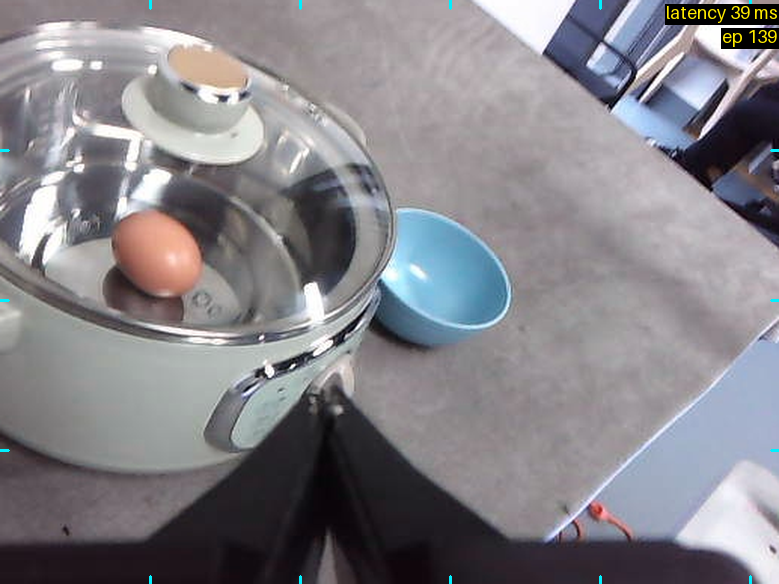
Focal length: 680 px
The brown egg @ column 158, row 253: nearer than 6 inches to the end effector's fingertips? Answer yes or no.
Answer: No
